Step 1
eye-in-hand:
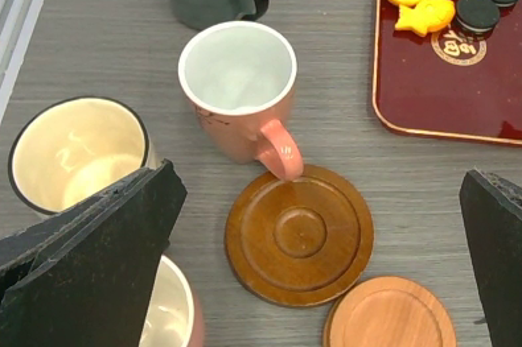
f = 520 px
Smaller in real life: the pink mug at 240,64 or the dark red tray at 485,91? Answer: The pink mug.
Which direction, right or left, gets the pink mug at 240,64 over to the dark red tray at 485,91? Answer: Right.
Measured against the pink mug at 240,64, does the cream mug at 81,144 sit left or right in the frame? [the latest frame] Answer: Left.
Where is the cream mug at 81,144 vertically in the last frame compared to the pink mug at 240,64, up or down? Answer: Down.
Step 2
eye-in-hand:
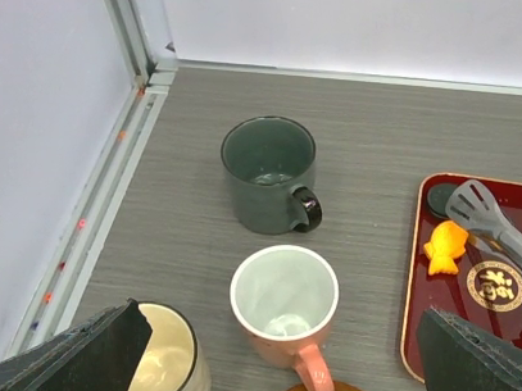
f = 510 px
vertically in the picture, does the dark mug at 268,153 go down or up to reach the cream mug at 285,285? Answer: Down.
